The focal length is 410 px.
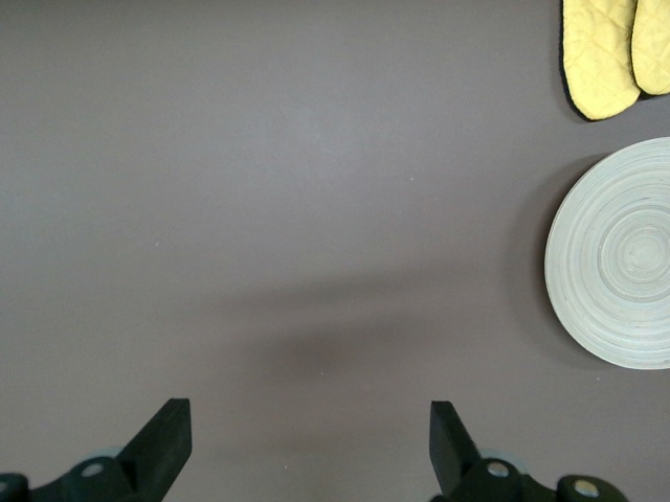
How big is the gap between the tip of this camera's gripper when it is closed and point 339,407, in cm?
42.4

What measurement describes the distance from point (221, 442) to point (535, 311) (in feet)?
1.546

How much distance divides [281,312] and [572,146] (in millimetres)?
436

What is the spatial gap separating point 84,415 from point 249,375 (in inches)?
9.40

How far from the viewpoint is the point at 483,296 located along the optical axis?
0.544 metres

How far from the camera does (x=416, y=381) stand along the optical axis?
1.830 ft

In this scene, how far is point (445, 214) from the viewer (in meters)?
0.528

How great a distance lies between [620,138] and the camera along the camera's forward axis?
1.704ft

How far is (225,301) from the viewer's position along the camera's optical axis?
0.538m

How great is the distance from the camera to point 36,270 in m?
0.529

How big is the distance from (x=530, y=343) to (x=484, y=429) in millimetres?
138

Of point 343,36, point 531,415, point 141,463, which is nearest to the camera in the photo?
point 141,463

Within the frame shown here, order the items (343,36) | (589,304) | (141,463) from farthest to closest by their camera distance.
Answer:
(589,304) > (343,36) > (141,463)

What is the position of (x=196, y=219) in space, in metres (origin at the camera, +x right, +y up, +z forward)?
(-0.183, 0.047, 0.523)

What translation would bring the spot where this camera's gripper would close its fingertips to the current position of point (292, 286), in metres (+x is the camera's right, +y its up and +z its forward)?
(-0.050, 0.022, 0.372)

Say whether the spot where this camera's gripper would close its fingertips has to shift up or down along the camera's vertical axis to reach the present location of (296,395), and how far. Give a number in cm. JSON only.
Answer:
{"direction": "down", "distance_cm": 13.1}

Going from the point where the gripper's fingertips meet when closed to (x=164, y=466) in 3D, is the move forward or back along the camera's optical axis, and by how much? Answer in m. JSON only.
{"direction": "back", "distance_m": 0.036}

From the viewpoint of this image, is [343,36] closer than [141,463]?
No

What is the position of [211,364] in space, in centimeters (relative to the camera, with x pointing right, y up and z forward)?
(-17.1, -14.8, 54.9)

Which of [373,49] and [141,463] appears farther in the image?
[373,49]

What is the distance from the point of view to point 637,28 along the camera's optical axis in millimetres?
488

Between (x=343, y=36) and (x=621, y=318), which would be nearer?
(x=343, y=36)

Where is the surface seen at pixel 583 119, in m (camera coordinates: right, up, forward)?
(0.314, 0.174, 0.515)

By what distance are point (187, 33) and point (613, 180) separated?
1.840 feet

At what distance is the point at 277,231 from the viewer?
1.727 feet

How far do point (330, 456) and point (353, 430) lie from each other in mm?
51

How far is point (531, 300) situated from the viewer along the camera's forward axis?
54.7 centimetres
